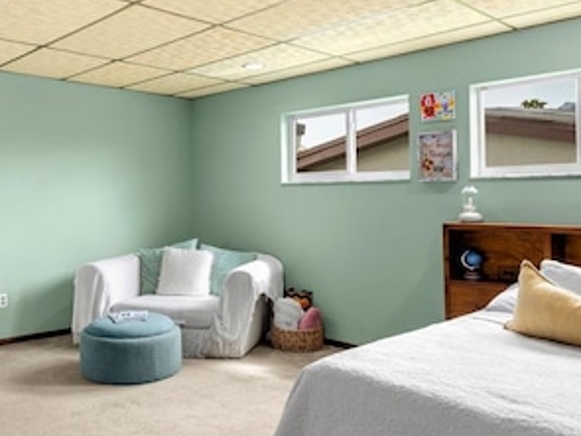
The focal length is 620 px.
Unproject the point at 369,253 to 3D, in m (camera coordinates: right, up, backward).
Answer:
(0.61, -0.30, -5.00)

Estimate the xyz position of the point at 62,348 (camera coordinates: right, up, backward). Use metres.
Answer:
(-1.97, -1.11, -5.05)

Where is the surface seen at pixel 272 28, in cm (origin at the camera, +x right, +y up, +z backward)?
(-13, 117, -403)

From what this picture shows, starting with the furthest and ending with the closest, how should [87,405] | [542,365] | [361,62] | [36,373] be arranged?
[361,62], [36,373], [87,405], [542,365]

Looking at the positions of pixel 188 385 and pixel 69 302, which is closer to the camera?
pixel 188 385

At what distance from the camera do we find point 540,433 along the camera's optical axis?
5.74 ft

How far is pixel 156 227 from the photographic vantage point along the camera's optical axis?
631cm

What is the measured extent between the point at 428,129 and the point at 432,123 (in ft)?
0.16

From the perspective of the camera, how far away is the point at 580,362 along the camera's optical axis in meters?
2.45

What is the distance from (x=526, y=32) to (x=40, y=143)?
3925mm

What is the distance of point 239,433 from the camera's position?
10.6ft

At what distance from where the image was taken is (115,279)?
5284 millimetres

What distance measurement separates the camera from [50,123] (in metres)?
5.49

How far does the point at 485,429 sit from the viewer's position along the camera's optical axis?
1838 mm

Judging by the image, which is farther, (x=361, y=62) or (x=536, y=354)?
(x=361, y=62)

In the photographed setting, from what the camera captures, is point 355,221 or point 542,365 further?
point 355,221

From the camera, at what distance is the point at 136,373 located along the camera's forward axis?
405 centimetres

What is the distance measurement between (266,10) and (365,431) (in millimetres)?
2486

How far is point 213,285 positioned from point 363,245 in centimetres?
144

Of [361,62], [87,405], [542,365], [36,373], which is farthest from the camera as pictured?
[361,62]

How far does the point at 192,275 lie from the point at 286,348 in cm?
110

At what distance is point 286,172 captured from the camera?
5.76 meters

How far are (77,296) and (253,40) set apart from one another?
2.58 meters
